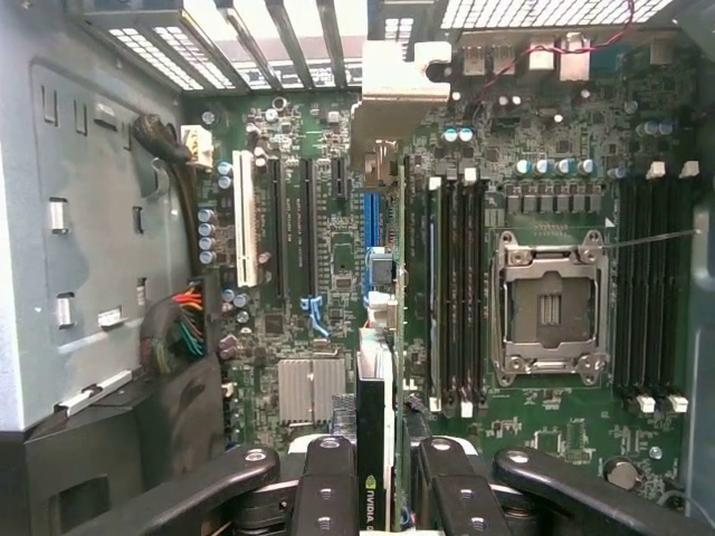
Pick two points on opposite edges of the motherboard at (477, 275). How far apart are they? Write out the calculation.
True size ≈ 30.5 cm
Edge pixels: (222, 283), (688, 270)
Size in the image = sqrt((688 - 222)^2 + (283 - 270)^2) = 466 px
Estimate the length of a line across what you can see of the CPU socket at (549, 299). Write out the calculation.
True size ≈ 8.4 cm
Edge pixels: (549, 245), (550, 374)
Size in the image = sqrt((550 - 549)^2 + (374 - 245)^2) = 129 px
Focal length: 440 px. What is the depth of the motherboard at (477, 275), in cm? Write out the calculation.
Depth = focal length * true size / size in the image = 440 * 30.5 / 466 = 28.8 cm
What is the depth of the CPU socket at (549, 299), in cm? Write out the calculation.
Depth = focal length * true size / size in the image = 440 * 8.4 / 129 = 28.7 cm
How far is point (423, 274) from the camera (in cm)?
28.7
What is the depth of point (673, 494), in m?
0.285
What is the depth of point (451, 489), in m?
0.084
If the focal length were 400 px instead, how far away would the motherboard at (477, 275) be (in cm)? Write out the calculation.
Depth = focal length * true size / size in the image = 400 * 30.5 / 466 = 26.2 cm
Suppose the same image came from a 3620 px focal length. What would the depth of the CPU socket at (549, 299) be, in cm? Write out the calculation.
Depth = focal length * true size / size in the image = 3620 * 8.4 / 129 = 235.7 cm
